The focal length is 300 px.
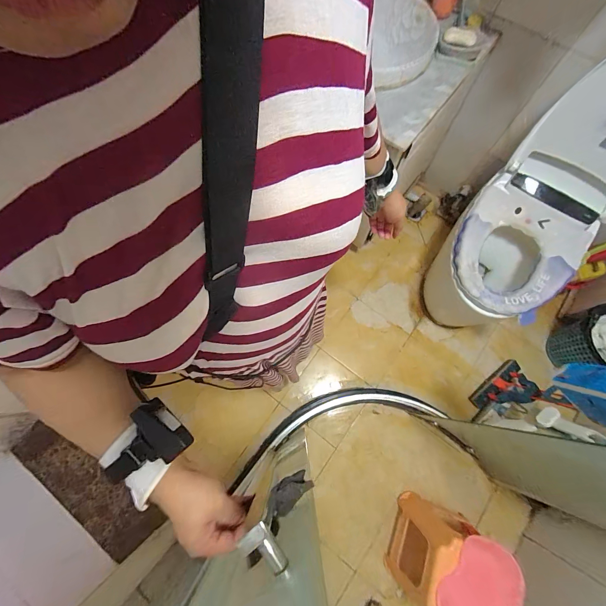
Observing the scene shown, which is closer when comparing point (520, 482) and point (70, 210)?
point (70, 210)

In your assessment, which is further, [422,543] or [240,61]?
[422,543]

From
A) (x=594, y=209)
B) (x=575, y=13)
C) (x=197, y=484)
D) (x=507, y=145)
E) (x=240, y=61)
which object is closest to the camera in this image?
(x=240, y=61)

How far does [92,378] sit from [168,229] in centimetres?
26.1

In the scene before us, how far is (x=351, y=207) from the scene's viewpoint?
0.298 metres

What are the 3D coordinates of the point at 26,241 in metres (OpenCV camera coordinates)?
(-0.169, -0.038, 0.182)

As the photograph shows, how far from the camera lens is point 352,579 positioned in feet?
3.473

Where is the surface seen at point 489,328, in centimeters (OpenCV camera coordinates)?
(88.4, 11.9, 141.8)

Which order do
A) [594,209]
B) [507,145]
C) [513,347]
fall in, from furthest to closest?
1. [513,347]
2. [507,145]
3. [594,209]

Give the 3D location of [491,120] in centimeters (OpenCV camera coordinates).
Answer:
(74.5, -72.2, 117.8)

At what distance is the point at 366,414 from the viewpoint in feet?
4.321

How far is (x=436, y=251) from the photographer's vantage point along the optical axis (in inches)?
59.80

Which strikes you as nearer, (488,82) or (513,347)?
(488,82)

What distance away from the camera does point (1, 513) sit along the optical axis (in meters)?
1.283

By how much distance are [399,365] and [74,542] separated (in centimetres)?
176.3

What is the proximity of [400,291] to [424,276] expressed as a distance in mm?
145

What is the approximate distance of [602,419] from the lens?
560 mm

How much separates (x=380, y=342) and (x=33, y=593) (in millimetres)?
1784

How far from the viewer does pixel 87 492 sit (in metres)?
1.210

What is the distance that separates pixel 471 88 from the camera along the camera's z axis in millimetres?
1164

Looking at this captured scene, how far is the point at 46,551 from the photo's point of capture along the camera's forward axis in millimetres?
1334

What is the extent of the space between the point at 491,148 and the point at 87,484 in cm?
219.3

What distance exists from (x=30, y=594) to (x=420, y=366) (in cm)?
186.6
